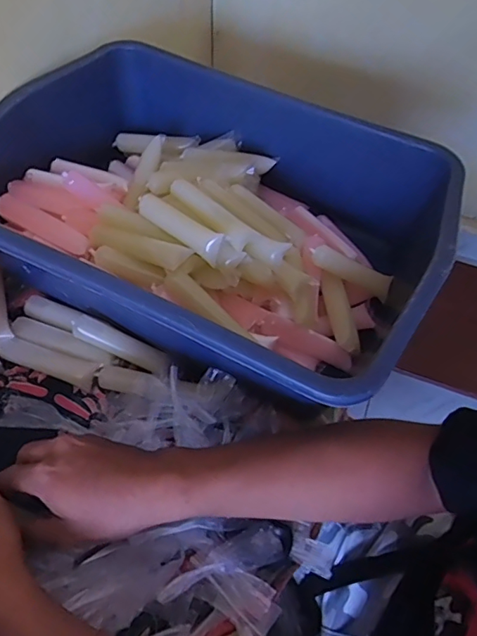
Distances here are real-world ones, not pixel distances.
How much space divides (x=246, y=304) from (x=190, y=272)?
7.0 centimetres

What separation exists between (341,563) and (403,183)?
1.444 feet

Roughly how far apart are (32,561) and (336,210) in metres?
0.515

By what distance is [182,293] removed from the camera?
1.621 ft

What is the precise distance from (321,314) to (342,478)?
21.0 centimetres

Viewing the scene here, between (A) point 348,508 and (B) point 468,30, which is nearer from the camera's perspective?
(A) point 348,508

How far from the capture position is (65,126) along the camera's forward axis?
636 mm

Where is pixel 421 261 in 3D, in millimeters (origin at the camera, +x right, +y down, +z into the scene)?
(231, -71, 632)

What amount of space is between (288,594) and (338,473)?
1.009 ft

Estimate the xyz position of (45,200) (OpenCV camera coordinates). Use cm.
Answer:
(-21.9, -13.4, 56.8)

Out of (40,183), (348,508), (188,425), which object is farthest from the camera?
(40,183)

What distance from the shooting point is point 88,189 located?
0.551 metres

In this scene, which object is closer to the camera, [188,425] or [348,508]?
[348,508]

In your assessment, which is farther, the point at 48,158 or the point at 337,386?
the point at 48,158

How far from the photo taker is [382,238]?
0.647 m

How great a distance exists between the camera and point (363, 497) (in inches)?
16.66

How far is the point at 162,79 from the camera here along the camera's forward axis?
0.645 meters

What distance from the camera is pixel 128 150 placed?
70.1cm

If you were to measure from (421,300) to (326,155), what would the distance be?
259 mm

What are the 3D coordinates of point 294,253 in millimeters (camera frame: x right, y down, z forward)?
(63, -72, 563)

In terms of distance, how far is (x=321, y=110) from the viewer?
1.941 ft

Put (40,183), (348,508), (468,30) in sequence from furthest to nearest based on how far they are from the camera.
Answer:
(468,30), (40,183), (348,508)

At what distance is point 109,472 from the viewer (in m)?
0.387
